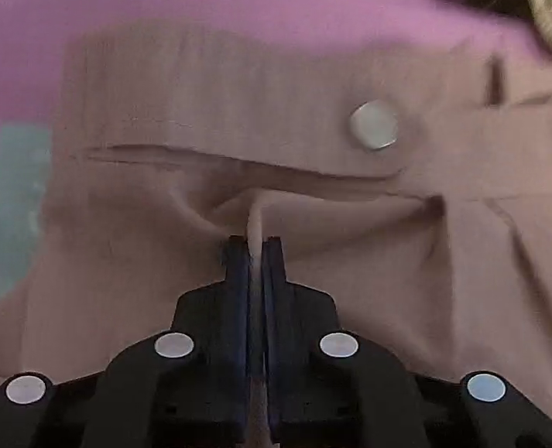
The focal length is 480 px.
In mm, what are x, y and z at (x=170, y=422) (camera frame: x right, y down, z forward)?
(-16, 32, 71)

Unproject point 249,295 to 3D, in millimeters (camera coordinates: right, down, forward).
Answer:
(-6, 16, 103)

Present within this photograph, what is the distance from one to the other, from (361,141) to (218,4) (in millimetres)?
112

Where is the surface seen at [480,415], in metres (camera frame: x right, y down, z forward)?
(0.032, 0.031, 0.067)

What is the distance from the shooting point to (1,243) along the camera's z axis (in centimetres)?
14.0

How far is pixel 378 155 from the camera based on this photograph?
158 millimetres

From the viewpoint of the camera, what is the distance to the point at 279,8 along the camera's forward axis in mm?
222

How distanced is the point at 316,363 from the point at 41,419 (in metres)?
0.046

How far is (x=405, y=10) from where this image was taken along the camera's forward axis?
0.253 meters

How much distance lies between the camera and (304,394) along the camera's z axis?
3.03 inches

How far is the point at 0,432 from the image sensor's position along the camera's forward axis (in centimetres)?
6.0

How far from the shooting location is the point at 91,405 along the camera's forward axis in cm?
6.7

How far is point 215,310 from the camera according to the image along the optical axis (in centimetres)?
9.4

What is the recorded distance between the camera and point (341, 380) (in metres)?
0.079
